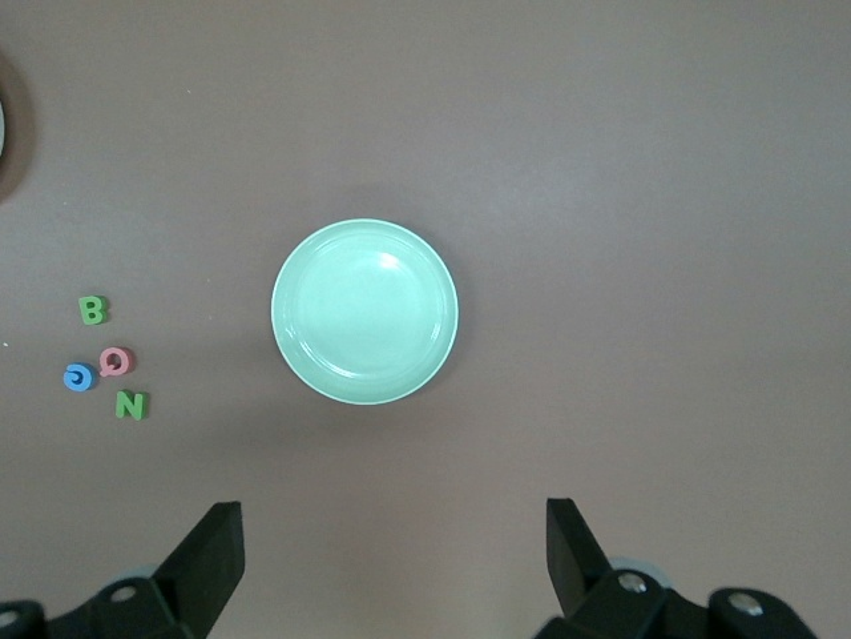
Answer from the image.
Robot self-check: advance 90 centimetres in gripper direction; still short of the plate near [364, 298]? Reply YES or NO.
NO
The plate near [364, 298], relative to the gripper: left side or right side?
left
Report the plate near [364, 298]'s offset above or below the gripper's aim line in the end effector's frame. [centimetres]
3.8 centimetres up
